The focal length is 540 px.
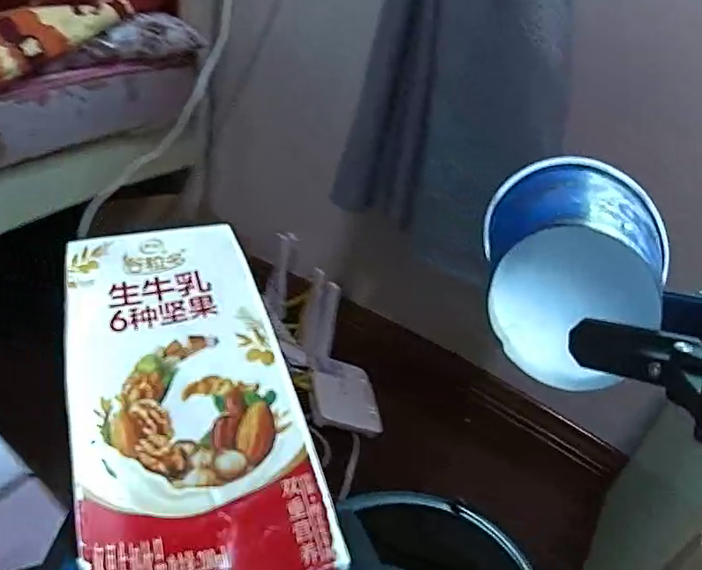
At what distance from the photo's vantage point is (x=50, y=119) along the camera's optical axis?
0.671 m

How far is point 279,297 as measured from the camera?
102.9 cm

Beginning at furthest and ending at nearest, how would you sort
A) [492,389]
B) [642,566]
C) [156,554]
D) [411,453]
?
[492,389]
[411,453]
[642,566]
[156,554]

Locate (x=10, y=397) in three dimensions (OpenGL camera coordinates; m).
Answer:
(-0.539, -0.168, -0.724)

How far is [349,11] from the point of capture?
0.801 m

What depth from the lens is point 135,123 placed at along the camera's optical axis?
82.9cm

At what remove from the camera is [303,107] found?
910mm

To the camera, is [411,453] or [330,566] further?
[411,453]

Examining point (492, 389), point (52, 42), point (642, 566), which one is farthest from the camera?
point (492, 389)

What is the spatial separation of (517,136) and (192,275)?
1.747ft

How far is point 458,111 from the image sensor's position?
61.0 centimetres

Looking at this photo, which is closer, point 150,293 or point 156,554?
point 156,554

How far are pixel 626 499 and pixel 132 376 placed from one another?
0.806 m

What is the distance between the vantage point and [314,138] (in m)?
0.927

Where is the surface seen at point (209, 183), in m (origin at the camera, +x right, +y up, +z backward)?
(-0.281, 0.213, -1.077)

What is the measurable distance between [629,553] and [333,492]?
0.423 meters

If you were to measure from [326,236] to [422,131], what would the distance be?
0.374 meters

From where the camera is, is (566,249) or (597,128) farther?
(597,128)

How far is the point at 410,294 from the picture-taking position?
3.099 feet

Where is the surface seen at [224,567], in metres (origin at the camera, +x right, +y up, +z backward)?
(-0.021, -0.050, -0.085)

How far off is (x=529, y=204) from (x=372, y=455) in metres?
0.663

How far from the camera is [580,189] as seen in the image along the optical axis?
0.191 metres

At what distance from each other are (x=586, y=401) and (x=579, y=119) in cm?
43.9
